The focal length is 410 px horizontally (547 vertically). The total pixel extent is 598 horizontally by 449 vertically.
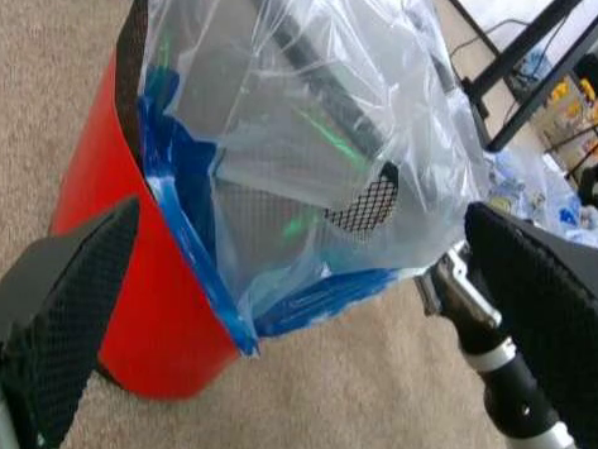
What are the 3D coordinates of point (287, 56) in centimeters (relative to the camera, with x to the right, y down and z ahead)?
(-0.4, -4.5, 14.6)

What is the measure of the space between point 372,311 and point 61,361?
21.99 inches

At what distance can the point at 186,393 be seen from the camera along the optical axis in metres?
0.333

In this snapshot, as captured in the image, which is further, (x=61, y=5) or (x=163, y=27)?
(x=61, y=5)

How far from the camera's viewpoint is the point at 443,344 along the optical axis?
2.365 feet

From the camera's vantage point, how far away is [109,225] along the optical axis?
0.328ft

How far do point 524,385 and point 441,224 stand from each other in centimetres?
21.6

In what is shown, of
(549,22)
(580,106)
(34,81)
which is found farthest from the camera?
(580,106)

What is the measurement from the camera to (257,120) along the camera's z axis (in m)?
0.157

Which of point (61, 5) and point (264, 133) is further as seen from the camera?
point (61, 5)

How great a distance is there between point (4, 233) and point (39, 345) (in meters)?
0.292

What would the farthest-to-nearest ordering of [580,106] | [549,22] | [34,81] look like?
[580,106]
[549,22]
[34,81]

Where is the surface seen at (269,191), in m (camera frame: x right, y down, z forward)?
(-0.012, -0.010, 0.170)

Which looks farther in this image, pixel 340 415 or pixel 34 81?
pixel 340 415

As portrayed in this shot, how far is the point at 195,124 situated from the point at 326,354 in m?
0.377

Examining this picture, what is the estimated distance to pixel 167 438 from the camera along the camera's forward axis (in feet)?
1.066

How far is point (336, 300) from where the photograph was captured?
21.1cm

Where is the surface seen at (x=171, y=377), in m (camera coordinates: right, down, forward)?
(-0.096, 0.086, 0.302)

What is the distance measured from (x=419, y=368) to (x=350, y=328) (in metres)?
0.147

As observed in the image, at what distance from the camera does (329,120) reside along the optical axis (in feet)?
0.499

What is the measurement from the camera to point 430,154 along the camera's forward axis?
0.561 feet

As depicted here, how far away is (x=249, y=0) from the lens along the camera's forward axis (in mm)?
143

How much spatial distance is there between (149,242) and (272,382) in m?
0.238
